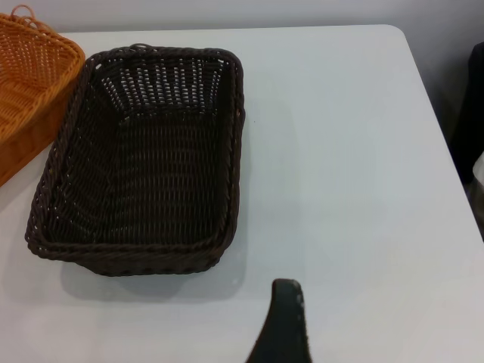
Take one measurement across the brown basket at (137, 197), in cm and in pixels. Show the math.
True size ≈ 20.5 cm
Opposite edges: (49, 154), (239, 167)
Apparent size = √((239 - 49)² + (167 - 154)²) = 190 px
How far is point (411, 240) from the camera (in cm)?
52.8
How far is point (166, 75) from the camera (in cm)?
62.0
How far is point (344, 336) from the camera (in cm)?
46.5
